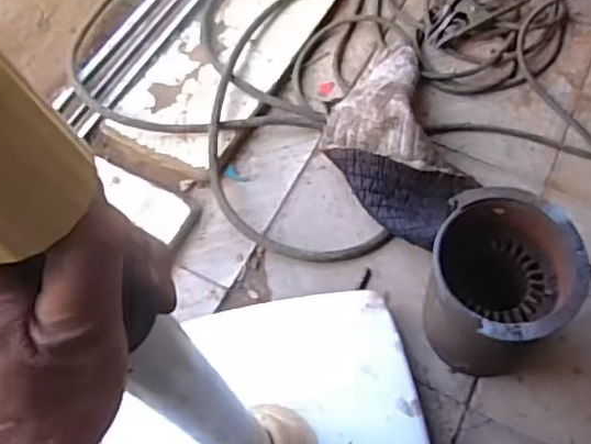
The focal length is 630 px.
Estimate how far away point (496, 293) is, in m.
0.60
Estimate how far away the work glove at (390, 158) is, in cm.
83.5
